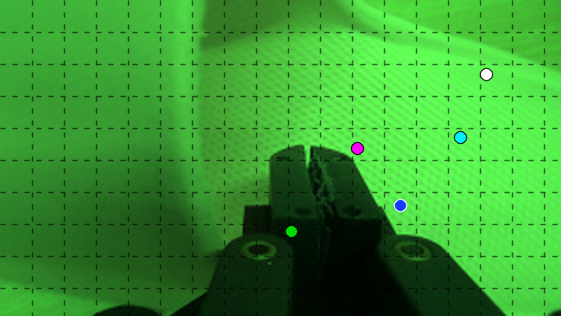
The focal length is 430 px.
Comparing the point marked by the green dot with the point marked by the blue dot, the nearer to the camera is the point marked by the green dot.
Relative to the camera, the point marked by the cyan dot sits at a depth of 148 mm.
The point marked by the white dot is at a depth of 161 mm.
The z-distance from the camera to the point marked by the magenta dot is 139 mm.
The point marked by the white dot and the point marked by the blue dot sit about 63 mm from each other.
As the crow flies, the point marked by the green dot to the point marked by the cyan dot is 91 mm.
